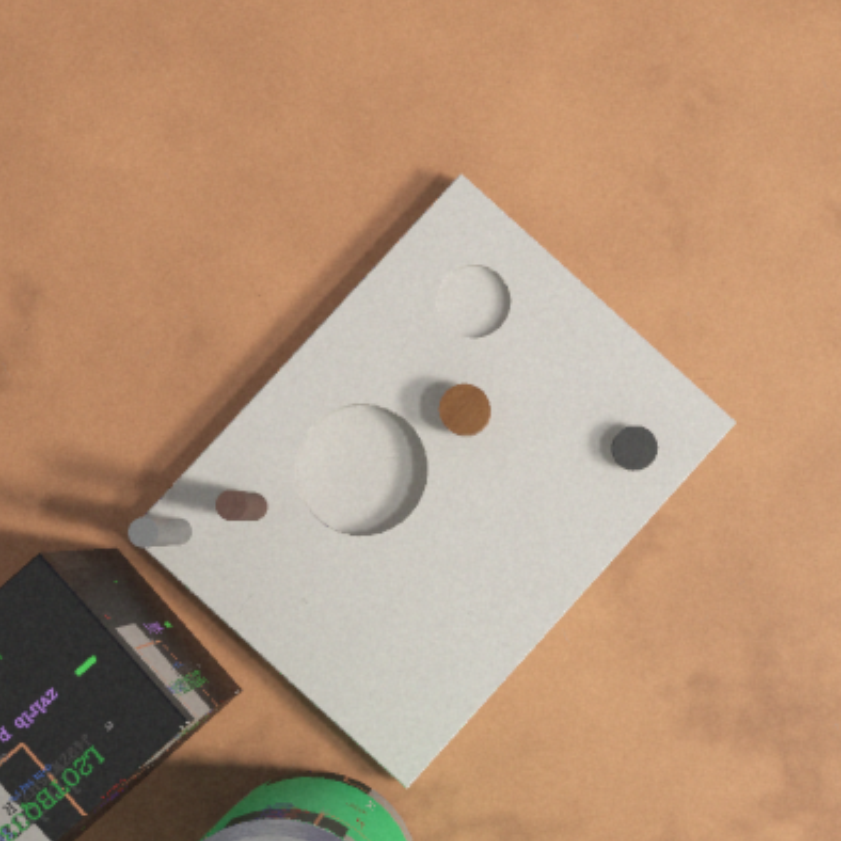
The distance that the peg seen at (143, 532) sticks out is 0.058 m.
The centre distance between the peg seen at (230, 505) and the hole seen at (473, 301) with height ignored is 0.104 m.
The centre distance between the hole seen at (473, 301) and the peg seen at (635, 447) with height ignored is 0.076 m.
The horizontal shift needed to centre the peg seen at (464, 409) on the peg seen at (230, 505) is 0.080 m.
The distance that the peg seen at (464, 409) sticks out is 0.015 m.
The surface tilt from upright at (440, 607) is 90 deg.
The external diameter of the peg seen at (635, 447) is 0.016 m.
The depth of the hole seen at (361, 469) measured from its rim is 0.012 m.
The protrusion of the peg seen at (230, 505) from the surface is 0.048 m.
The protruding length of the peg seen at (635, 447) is 0.009 m.
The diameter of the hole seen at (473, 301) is 0.026 m.
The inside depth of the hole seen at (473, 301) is 0.006 m.
